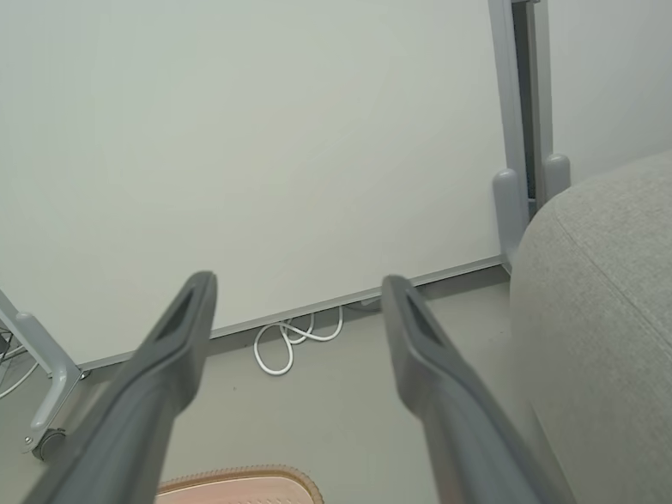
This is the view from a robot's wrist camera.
deeper of point (308, 94) and point (535, 286)	point (308, 94)
farther item, point (105, 172) vs point (361, 19)	point (105, 172)
point (361, 19) to point (504, 159) dist	0.310 m
point (277, 264) distance from lens	0.780 m
depth of point (78, 445)	0.061 m
dist point (277, 264) to point (105, 172)	0.332 m
